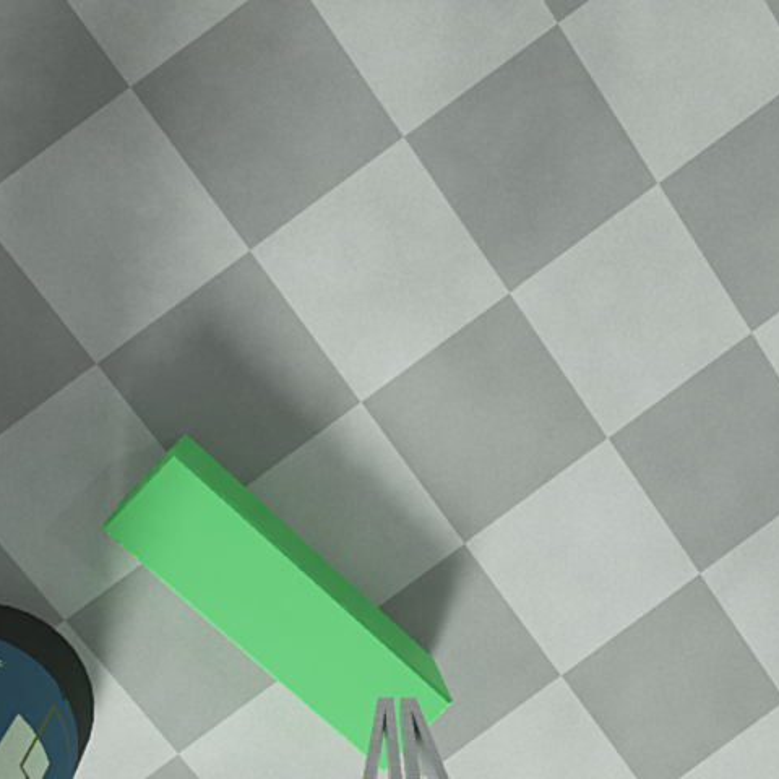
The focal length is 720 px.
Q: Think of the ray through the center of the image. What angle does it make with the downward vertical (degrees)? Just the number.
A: 11
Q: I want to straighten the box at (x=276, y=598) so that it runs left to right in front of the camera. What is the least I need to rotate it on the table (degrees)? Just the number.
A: 45
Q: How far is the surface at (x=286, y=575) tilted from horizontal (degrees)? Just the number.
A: 0
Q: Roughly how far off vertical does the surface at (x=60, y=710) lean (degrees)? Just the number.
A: 0
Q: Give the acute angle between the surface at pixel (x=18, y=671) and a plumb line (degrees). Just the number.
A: 0
